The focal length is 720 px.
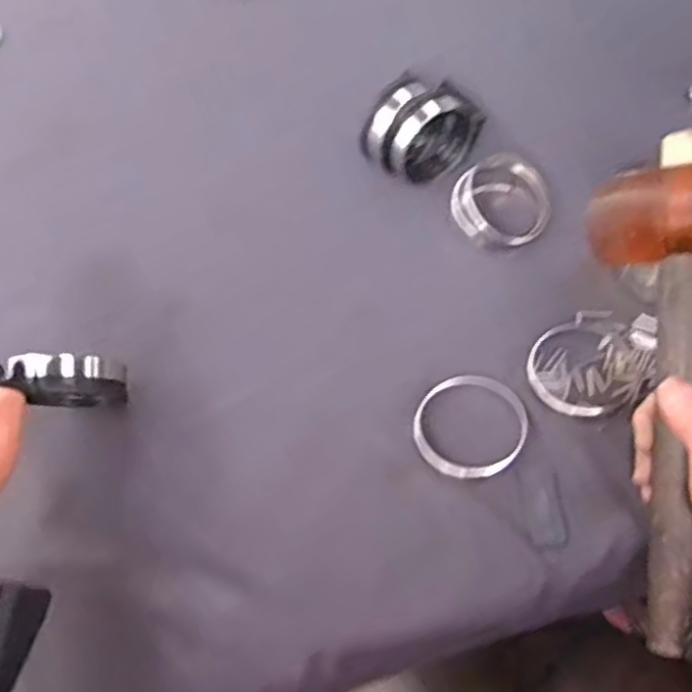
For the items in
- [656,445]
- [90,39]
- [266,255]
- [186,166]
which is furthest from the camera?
[90,39]

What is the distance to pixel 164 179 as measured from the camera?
0.665 m

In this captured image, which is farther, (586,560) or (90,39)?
(90,39)

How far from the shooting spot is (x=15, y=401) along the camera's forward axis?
390mm

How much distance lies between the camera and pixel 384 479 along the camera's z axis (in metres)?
0.452

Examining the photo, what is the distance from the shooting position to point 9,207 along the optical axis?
2.119 feet

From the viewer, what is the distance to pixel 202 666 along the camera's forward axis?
40.0cm

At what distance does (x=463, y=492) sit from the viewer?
0.440m

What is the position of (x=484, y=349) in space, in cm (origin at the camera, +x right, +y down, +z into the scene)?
(9.6, 0.3, 49.8)

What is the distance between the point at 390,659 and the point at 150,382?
0.820ft

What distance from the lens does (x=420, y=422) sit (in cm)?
46.8

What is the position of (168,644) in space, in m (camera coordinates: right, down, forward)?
(-0.101, 0.170, 0.406)

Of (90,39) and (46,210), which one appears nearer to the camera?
(46,210)

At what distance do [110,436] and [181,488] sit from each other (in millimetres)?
62

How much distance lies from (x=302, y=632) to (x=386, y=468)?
0.372 ft

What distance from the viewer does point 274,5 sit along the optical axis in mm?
750

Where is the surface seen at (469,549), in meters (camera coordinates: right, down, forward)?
(0.074, 0.122, 0.423)

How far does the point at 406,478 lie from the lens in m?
0.449

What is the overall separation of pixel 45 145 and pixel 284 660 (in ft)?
1.698

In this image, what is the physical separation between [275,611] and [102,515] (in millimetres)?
127

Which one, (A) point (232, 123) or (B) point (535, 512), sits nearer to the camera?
(B) point (535, 512)

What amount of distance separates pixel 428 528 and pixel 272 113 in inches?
16.67

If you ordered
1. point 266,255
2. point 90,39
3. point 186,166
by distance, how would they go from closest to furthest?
point 266,255 → point 186,166 → point 90,39
